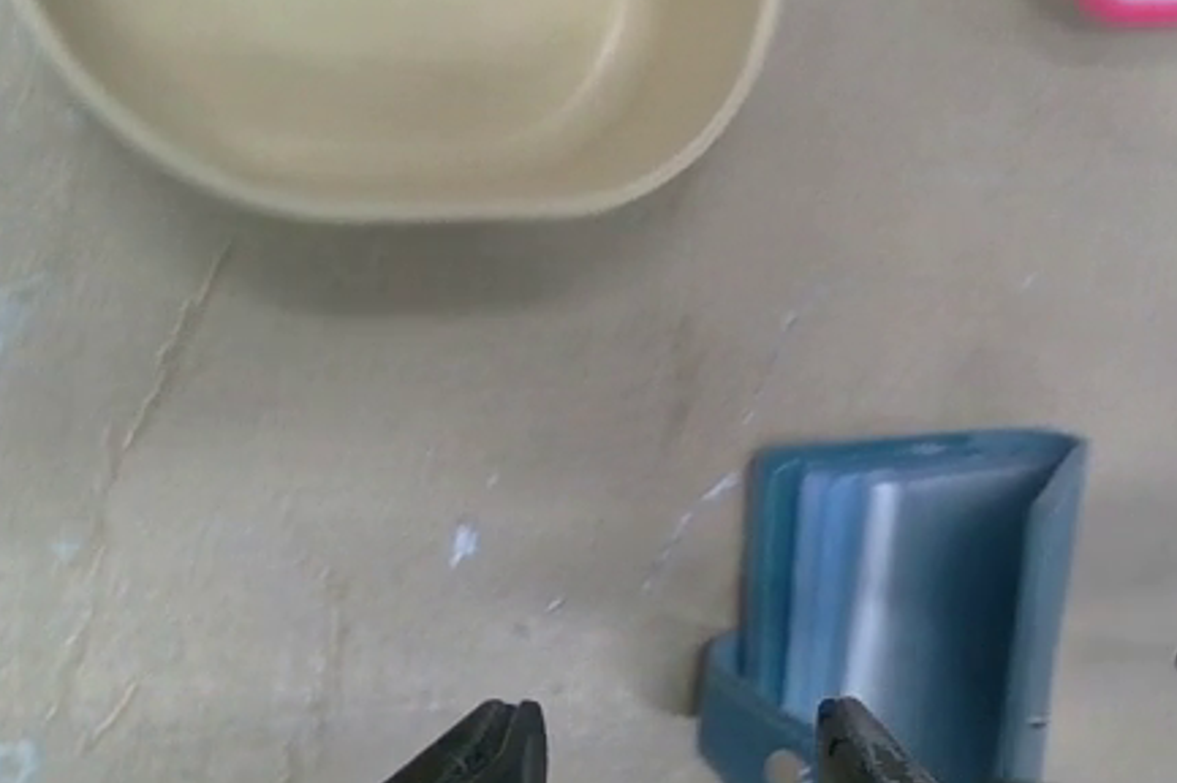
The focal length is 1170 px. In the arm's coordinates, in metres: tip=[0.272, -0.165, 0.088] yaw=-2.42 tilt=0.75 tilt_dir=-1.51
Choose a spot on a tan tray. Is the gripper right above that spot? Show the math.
Tan tray: pixel (395, 42)
Going straight down, the gripper lands at: (472, 559)
Gap right in the picture ~ -0.010 m
Gap up in the picture ~ 0.089 m
Picture right, in the arm's axes = (cos(yaw), sin(yaw)) = (cos(-2.42), sin(-2.42)) = (-0.751, -0.661)
Picture up, in the arm's axes = (-sin(yaw), cos(yaw)) = (0.661, -0.751)
Move = gap right * picture right + gap up * picture up = -0.010 * (-0.751, -0.661) + 0.089 * (0.661, -0.751) = (0.066, -0.060) m
New position = tip + move = (0.272, -0.165) + (0.066, -0.060) = (0.338, -0.225) m
Length of the move = sqrt(0.066**2 + (-0.060)**2) = 0.089 m
Lined up (within 0.02 m)? 0.089 >= 0.02, so no
